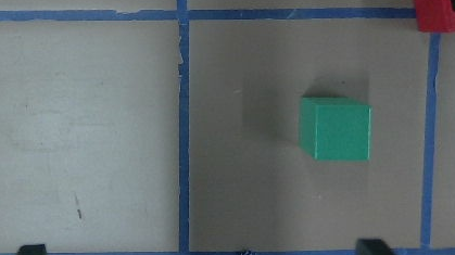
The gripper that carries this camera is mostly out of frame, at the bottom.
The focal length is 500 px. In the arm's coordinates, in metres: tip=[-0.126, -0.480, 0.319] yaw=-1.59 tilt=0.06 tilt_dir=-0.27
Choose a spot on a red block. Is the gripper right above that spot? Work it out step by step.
Red block: pixel (435, 16)
Going straight down, the gripper lands at: (169, 113)
Error right in the picture ≈ 0.238 m
Error up in the picture ≈ 0.087 m
Picture right, in the arm's axes = (cos(yaw), sin(yaw)) = (cos(-1.59), sin(-1.59)) = (-0.019, -1.000)
Picture up, in the arm's axes = (-sin(yaw), cos(yaw)) = (1.000, -0.019)
Move = error right · picture right + error up · picture up = 0.238 · (-0.019, -1.000) + 0.087 · (1.000, -0.019) = (0.082, -0.240) m
New position = tip + move = (-0.126, -0.480) + (0.082, -0.240) = (-0.044, -0.720) m
Length of the move = √(0.082² + (-0.240)²) = 0.254 m
Lined up (within 0.02 m)? 0.254 ≥ 0.02, so no
